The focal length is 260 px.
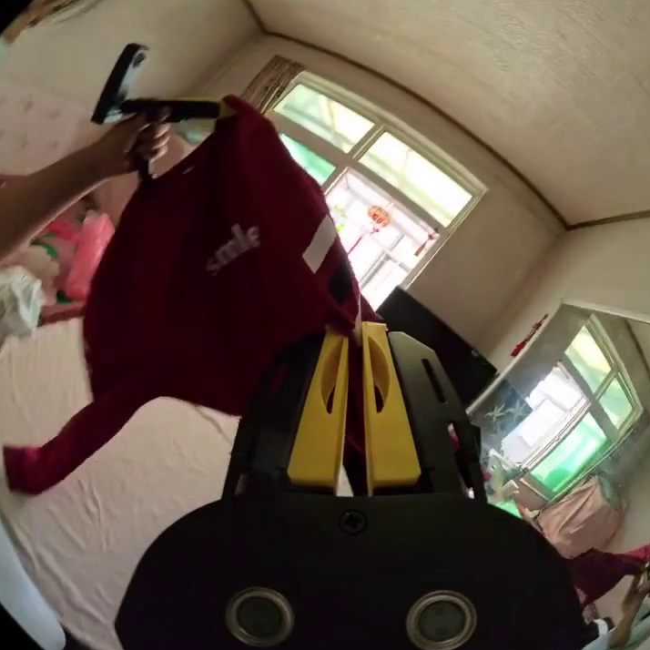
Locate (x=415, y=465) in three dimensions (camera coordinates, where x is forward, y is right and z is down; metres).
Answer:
(0.059, 0.023, 0.038)

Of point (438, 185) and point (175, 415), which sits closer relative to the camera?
point (175, 415)

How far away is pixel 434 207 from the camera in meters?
1.711

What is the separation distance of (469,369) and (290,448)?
1694 mm

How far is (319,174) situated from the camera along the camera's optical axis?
5.944 ft

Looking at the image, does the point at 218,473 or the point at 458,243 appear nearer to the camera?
the point at 218,473

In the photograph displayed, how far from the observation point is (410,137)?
5.224 ft

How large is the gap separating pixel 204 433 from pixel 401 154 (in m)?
2.153

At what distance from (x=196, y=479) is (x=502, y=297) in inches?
81.91

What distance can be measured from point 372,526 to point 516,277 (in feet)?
6.996

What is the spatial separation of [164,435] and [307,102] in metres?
2.445

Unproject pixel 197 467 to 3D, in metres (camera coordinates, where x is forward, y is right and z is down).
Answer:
(0.626, -0.380, 0.407)

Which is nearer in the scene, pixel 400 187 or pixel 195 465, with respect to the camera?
pixel 195 465

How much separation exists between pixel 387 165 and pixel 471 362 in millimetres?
1584

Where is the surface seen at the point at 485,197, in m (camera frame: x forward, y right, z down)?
(1.498, 1.161, -0.953)

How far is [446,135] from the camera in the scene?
4.764 ft

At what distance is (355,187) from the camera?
1.844m

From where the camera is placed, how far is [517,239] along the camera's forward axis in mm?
1512

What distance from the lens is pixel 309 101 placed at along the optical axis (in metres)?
1.672

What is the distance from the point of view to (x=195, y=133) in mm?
1443

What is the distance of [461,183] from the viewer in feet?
5.244
